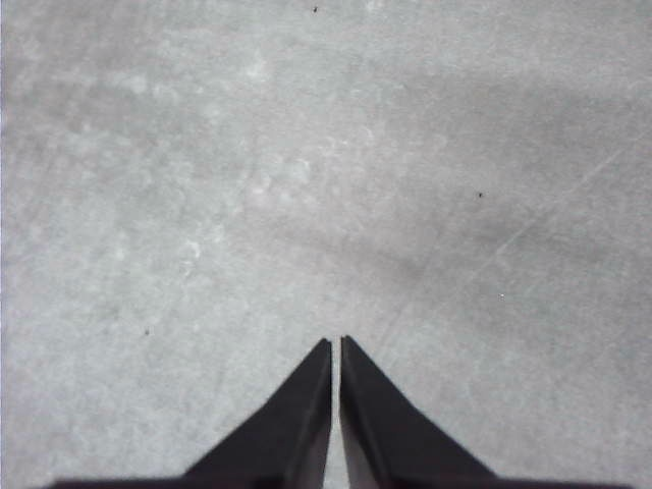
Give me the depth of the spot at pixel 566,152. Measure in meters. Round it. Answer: 0.26 meters
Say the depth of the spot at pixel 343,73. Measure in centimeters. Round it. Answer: 30 centimeters
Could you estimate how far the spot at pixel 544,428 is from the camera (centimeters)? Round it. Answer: 23 centimeters
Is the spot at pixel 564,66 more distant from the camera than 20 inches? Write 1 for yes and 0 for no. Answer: 0
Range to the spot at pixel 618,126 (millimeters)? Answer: 260 millimeters
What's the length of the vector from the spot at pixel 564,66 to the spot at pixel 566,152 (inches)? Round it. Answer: 2 inches
